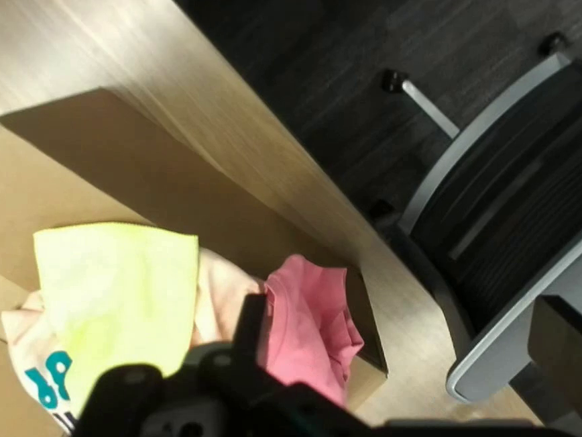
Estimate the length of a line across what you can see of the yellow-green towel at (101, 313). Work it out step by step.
Actual span ≈ 14.1 cm
Edge pixels: (50, 322), (195, 299)
Apparent span = sqrt((195 - 50)^2 + (322 - 299)^2) = 147 px
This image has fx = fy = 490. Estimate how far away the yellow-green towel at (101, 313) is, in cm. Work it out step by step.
Distance = focal length * actual span / apparent span = 490 * 14.1 / 147 = 47.0 cm
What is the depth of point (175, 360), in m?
0.458
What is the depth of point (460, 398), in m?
0.458
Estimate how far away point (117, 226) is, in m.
0.447
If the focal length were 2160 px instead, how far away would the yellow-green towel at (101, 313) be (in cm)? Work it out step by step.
Distance = focal length * actual span / apparent span = 2160 * 14.1 / 147 = 207.2 cm
